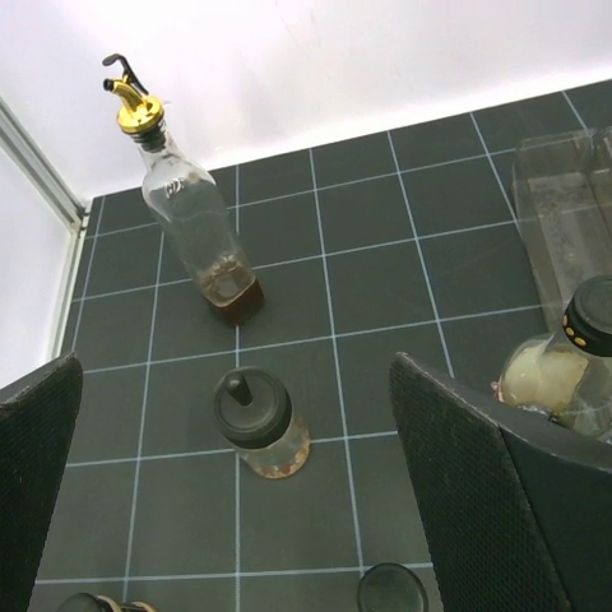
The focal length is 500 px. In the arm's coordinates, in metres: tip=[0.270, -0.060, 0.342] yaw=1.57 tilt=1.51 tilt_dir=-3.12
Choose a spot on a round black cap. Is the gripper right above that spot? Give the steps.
Round black cap: pixel (608, 313)
Spot straight below the gripper: (345, 560)
Error right in the picture: about 0.140 m
Error up in the picture: about 0.047 m
Picture right, in the arm's axes = (cos(yaw), sin(yaw)) = (cos(1.57), sin(1.57)) = (0.001, 1.000)
Picture up, in the arm's axes = (-sin(yaw), cos(yaw)) = (-1.000, 0.001)
Move = error right * picture right + error up * picture up = 0.140 * (0.001, 1.000) + 0.047 * (-1.000, 0.001) = (-0.047, 0.140) m
New position = tip + move = (0.270, -0.060) + (-0.047, 0.140) = (0.223, 0.080) m
Length of the move = sqrt((-0.047)^2 + 0.140^2) = 0.148 m
Lined up (within 0.02 m)? 0.148 >= 0.02, so no
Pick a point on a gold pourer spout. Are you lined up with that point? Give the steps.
Gold pourer spout: pixel (140, 114)
Spot straight below the gripper: (345, 560)
Error right in the picture: about -0.090 m
Error up in the picture: about 0.256 m
Picture right, in the arm's axes = (cos(yaw), sin(yaw)) = (cos(1.57), sin(1.57)) = (0.001, 1.000)
Picture up, in the arm's axes = (-sin(yaw), cos(yaw)) = (-1.000, 0.001)
Move = error right * picture right + error up * picture up = -0.090 * (0.001, 1.000) + 0.256 * (-1.000, 0.001) = (-0.256, -0.090) m
New position = tip + move = (0.270, -0.060) + (-0.256, -0.090) = (0.014, -0.150) m
Length of the move = sqrt((-0.256)^2 + (-0.090)^2) = 0.271 m
Lined up (within 0.02 m)? 0.271 >= 0.02, so no
